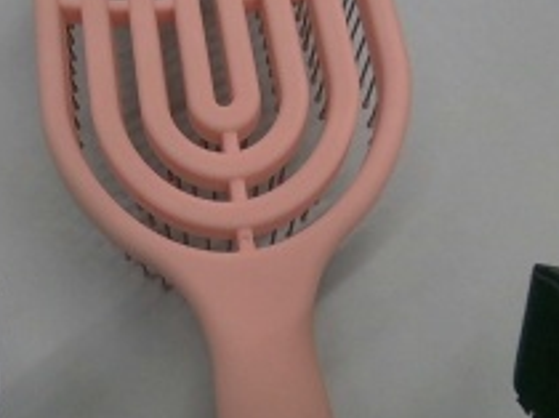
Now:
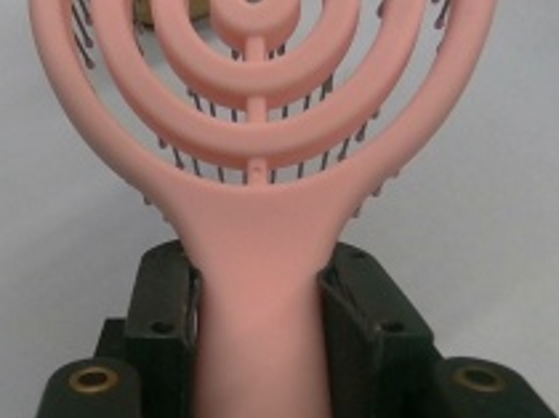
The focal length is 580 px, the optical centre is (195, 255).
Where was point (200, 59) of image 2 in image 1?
moved
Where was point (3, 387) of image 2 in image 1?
out of view
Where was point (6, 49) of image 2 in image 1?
out of view
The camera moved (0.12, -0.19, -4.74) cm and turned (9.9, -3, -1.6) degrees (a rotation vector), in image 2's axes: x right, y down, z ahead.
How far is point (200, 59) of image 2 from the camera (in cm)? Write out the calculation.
Same point in image 1: it moved, so can't triangulate
Depth ≈ 8.1 cm
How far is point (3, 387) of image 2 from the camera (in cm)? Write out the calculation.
Same point in image 1: out of view, so can't triangulate
Depth ≈ 17.4 cm
